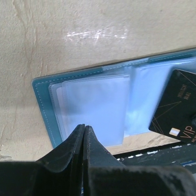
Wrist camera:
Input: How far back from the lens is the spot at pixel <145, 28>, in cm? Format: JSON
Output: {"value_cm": 13.9}
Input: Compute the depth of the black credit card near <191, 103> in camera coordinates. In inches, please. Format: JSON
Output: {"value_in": 6.8}
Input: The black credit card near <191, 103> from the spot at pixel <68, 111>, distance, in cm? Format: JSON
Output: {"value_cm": 12.0}
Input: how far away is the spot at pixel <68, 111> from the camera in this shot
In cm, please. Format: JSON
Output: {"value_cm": 15.8}
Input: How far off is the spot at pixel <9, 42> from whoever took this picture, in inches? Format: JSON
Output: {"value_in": 4.5}
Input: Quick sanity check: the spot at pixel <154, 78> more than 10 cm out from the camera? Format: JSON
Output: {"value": true}
